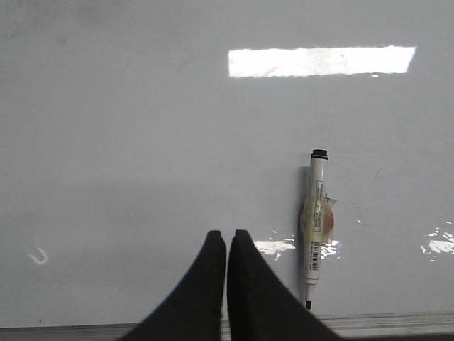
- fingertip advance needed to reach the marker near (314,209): 175 millimeters
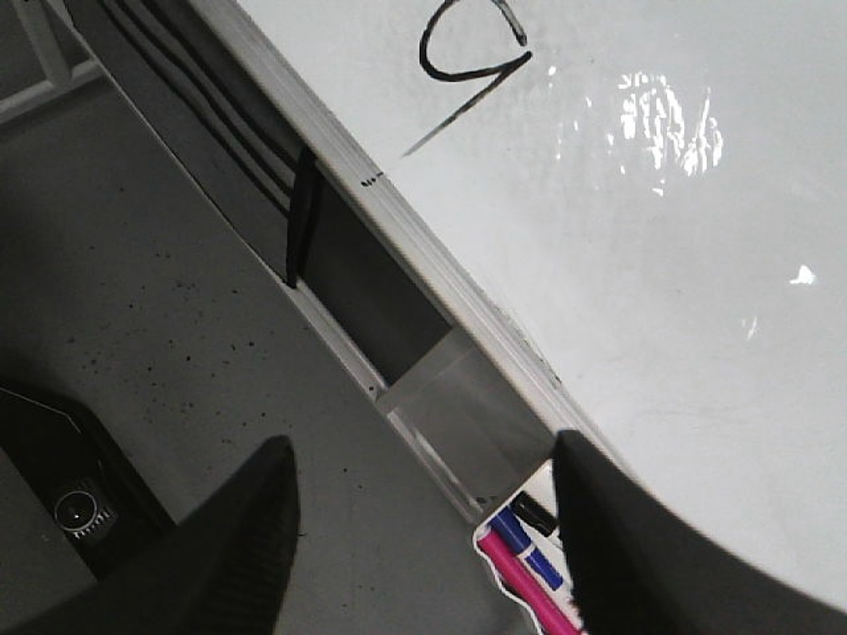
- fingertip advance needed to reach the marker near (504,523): 254 millimeters
